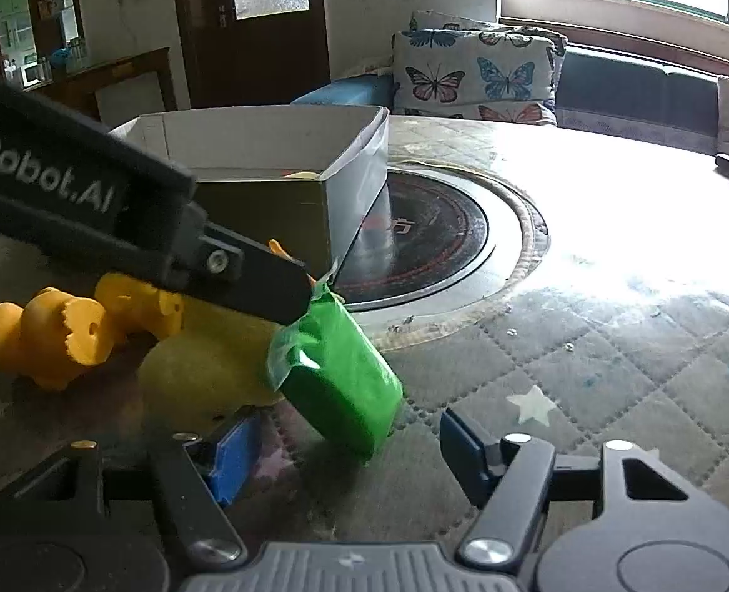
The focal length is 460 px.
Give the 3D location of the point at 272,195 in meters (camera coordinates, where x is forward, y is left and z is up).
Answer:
(0.260, 0.053, 0.057)

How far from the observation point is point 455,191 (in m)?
0.413

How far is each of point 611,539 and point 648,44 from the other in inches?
95.72

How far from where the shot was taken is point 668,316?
0.244 meters

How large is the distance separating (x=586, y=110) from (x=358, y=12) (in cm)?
106.9

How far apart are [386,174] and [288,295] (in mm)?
342

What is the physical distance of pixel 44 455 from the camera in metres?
0.179

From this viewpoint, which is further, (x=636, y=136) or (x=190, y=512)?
(x=636, y=136)

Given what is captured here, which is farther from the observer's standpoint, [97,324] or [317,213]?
[317,213]

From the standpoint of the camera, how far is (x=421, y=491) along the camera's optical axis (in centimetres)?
16.5

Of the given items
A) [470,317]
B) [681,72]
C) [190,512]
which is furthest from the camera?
[681,72]

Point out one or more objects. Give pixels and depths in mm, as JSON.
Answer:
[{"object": "box", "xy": [282, 164], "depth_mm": 450}]

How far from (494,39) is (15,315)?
1667mm

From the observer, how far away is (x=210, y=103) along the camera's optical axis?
2399 millimetres

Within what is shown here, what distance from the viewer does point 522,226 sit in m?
0.344

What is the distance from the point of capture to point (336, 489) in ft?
0.552

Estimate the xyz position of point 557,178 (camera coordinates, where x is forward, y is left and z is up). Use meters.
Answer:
(0.427, -0.192, 0.117)

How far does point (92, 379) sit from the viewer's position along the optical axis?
0.224m
